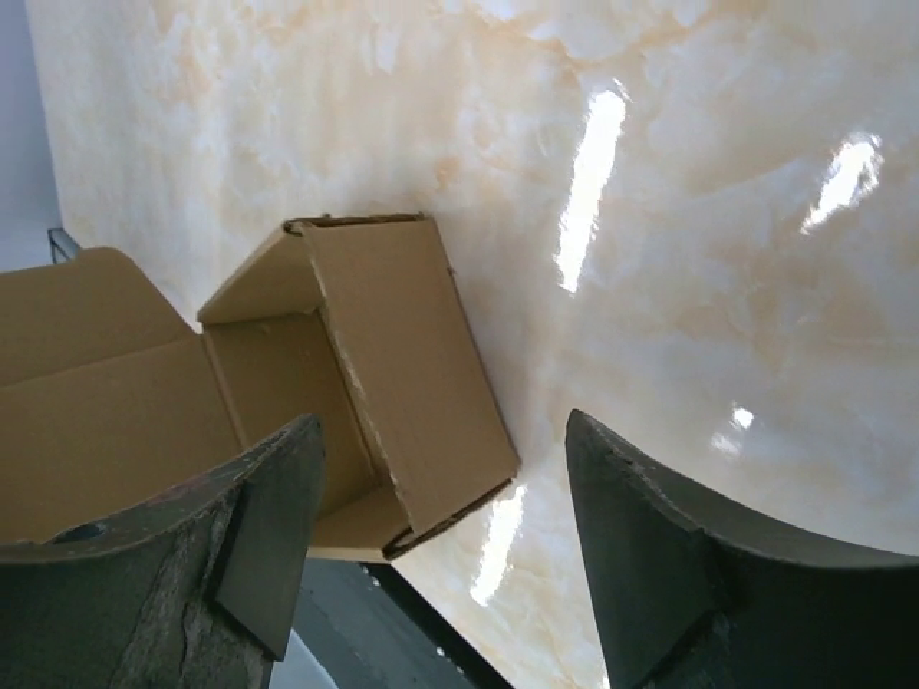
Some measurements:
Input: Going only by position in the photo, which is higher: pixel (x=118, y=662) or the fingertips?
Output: the fingertips
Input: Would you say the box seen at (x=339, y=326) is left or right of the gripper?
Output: left
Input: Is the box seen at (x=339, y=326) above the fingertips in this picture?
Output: yes
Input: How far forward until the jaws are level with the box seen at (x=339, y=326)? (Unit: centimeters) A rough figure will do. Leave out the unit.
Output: 4
